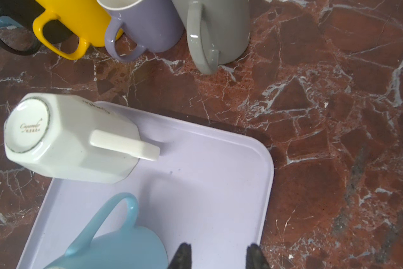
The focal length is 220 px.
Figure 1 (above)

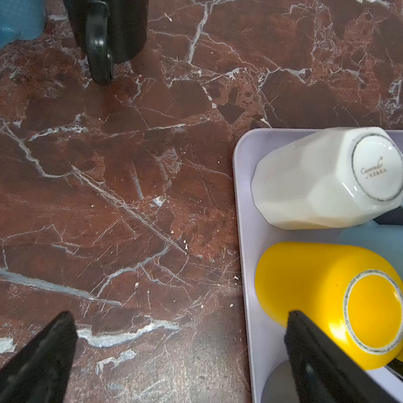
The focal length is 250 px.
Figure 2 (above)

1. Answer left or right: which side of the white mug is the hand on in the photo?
Left.
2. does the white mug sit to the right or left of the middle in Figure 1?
Left.
